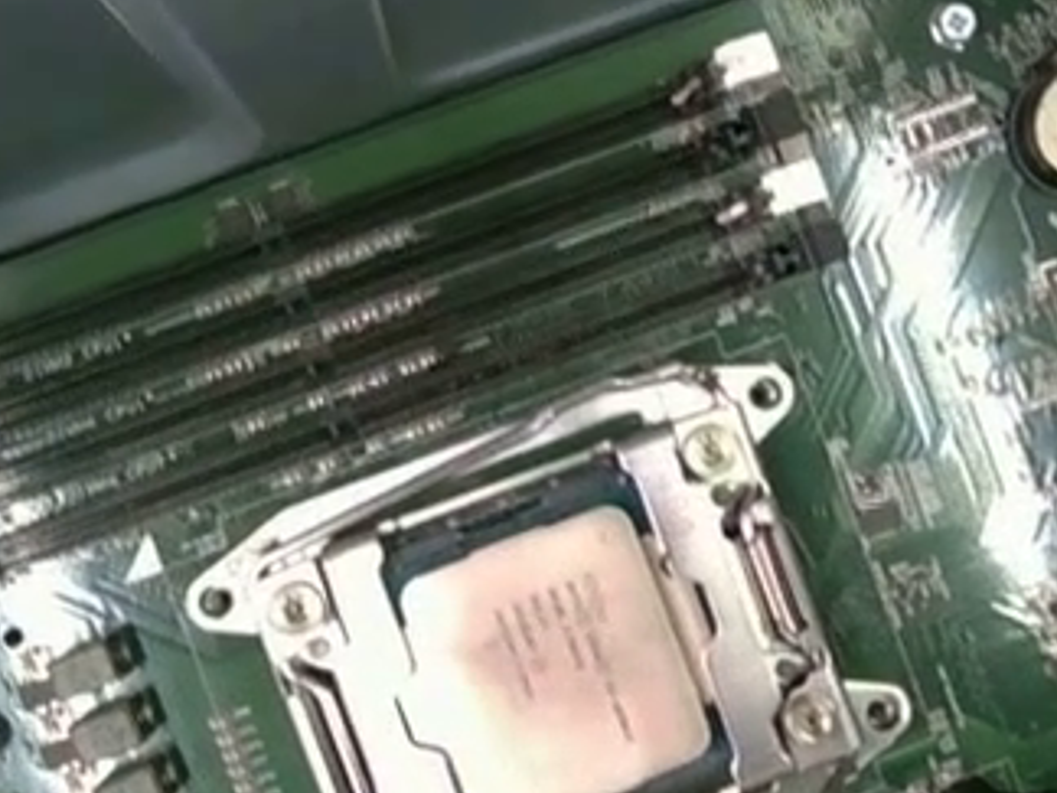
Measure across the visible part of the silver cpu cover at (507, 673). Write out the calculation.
Real size ≈ 8.2 cm
Edge pixels: (308, 751), (794, 561)
Size in pixels = √((794 - 308)² + (751 - 561)²) = 522 px
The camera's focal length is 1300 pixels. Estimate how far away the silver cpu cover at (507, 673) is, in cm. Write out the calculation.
Distance = focal length × real size / size in pixels = 1300 × 8.2 / 522 = 20.4 cm
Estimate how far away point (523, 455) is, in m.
0.207
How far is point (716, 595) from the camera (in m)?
0.204
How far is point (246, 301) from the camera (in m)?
0.206
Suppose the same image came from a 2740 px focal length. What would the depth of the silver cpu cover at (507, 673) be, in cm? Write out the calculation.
Distance = focal length × real size / size in pixels = 2740 × 8.2 / 522 = 43.0 cm
